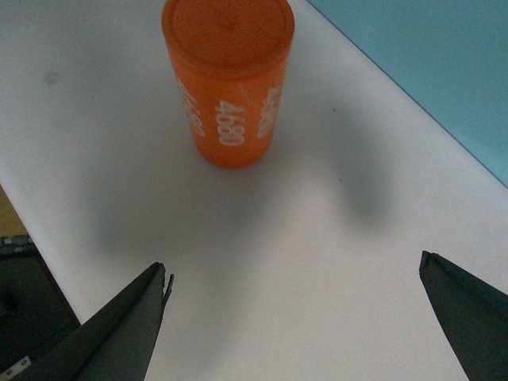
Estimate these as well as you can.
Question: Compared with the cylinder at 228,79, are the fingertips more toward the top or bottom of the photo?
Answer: Bottom

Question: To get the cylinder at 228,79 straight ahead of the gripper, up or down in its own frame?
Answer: Up

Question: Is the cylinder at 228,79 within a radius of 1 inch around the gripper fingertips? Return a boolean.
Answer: False

